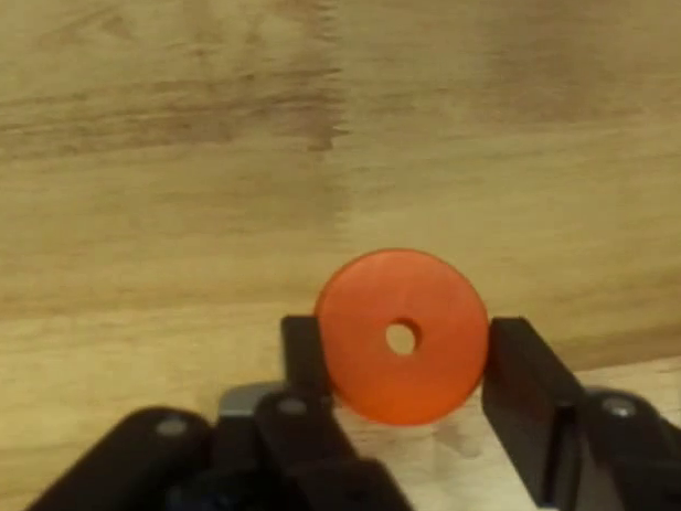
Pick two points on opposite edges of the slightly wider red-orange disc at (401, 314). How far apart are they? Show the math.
Actual size: about 3.5 cm
Opposite edges: (388, 250), (423, 423)
Size in the image = sqrt((423 - 388)^2 + (423 - 250)^2) = 177 px
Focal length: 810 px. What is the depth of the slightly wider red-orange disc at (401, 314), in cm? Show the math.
Distance from the camera = focal length * actual size / size in the image = 810 * 3.5 / 177 = 16.0 cm
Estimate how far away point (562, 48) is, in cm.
25.0
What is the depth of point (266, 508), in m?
0.120
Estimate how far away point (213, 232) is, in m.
0.234
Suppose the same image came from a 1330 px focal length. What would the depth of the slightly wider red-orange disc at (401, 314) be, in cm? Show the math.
Distance from the camera = focal length * actual size / size in the image = 1330 * 3.5 / 177 = 26.3 cm
